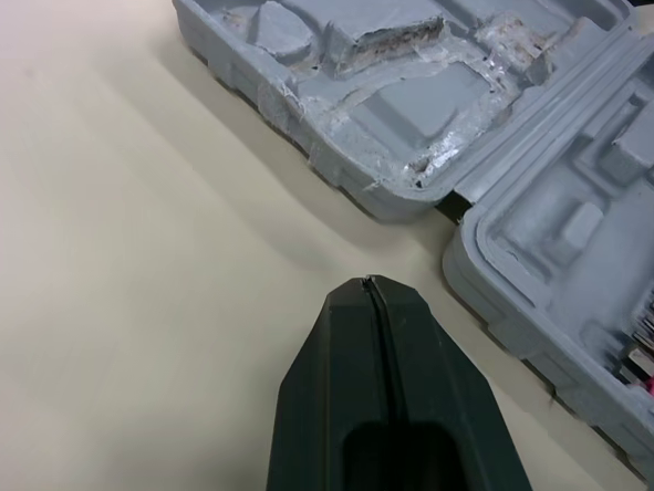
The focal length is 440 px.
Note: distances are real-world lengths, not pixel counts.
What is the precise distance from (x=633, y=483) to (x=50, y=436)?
14.9 cm

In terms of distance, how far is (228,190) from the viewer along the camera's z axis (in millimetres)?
136

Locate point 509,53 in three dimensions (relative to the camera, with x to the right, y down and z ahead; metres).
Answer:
(0.081, -0.086, 0.192)

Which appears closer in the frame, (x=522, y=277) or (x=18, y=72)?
(x=522, y=277)

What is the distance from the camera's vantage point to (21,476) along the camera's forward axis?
9.1 centimetres

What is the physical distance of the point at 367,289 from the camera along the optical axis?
0.289 ft

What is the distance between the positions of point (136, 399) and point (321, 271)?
2.31 inches

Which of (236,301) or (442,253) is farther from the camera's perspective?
(442,253)

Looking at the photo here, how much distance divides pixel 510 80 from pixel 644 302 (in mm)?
103

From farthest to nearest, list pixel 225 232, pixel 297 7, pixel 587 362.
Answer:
pixel 297 7 → pixel 225 232 → pixel 587 362

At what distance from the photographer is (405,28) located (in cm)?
17.2

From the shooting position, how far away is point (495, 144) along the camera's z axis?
0.14 metres

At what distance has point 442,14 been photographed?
181mm

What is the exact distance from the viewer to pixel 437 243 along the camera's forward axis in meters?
0.14

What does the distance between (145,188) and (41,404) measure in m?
0.06

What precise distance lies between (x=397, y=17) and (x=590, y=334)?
0.450 ft

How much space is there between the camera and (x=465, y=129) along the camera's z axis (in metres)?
0.16

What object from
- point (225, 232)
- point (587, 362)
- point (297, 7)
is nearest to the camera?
point (587, 362)

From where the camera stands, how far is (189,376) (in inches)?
4.23

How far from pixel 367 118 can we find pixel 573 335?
0.10 meters

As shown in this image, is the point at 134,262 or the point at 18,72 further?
the point at 18,72

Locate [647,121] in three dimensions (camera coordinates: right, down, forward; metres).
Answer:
(0.132, -0.051, 0.176)

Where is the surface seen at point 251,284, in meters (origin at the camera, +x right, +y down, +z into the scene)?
(-0.021, 0.011, 0.123)
